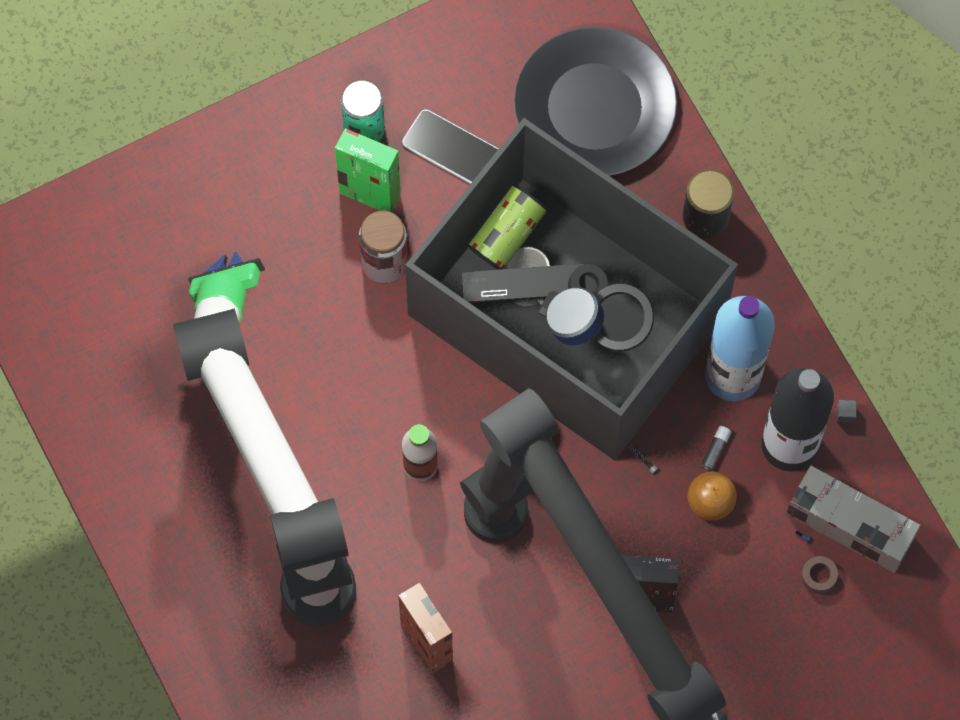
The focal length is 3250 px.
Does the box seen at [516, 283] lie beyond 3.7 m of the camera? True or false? true
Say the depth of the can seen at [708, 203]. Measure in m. 5.04
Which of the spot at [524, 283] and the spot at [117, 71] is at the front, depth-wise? spot at [524, 283]
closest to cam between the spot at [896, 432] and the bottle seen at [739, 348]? bottle seen at [739, 348]
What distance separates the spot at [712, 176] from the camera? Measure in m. 5.05
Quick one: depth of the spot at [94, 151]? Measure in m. 6.17
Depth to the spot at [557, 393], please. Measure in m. 4.92
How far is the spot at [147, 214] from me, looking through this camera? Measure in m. 5.15
